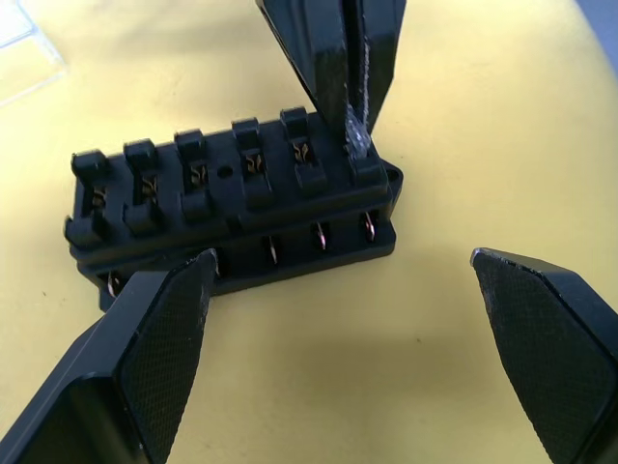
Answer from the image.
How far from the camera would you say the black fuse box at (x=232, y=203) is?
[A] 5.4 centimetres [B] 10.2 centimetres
[B]
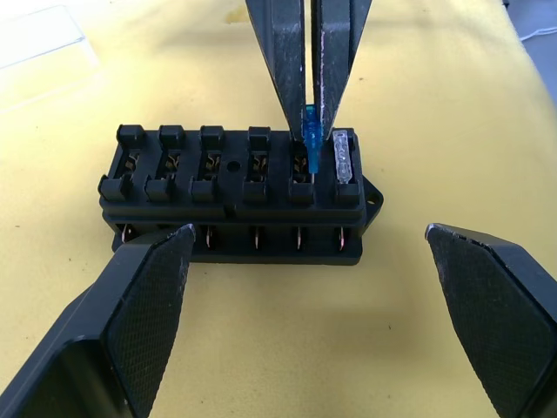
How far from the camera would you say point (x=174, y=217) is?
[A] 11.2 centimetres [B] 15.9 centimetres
[A]
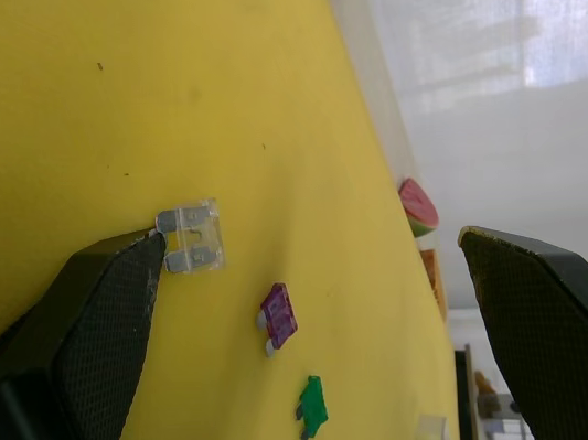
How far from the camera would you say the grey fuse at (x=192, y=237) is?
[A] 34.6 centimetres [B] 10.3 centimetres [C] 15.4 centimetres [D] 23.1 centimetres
[B]
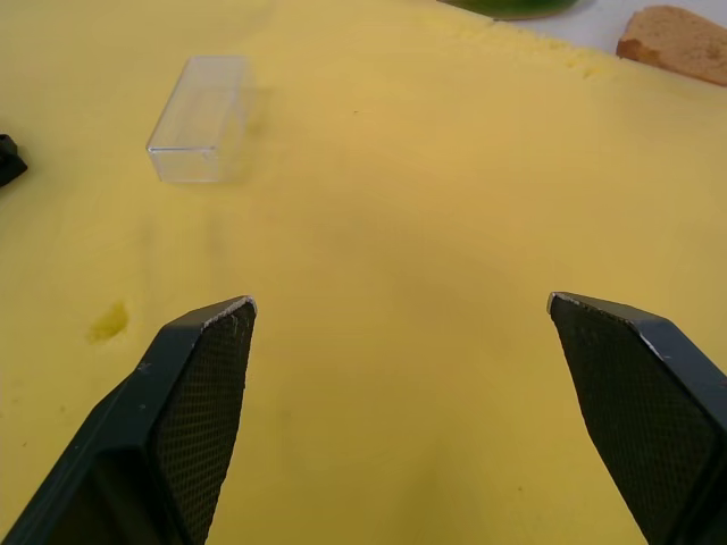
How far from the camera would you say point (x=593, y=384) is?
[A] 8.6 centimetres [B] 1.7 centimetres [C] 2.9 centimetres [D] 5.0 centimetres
[A]
